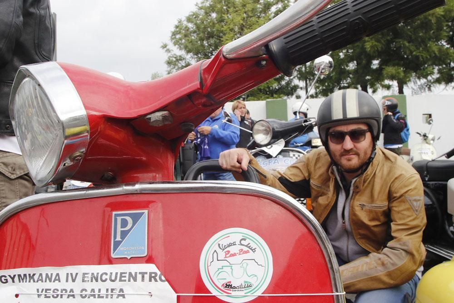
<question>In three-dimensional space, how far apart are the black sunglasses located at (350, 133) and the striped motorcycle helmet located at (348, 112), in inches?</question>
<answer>3</answer>
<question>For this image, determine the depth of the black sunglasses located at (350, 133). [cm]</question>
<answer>267</answer>
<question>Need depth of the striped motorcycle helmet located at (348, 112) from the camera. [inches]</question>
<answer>104</answer>
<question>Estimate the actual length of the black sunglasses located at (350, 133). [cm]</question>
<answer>16</answer>
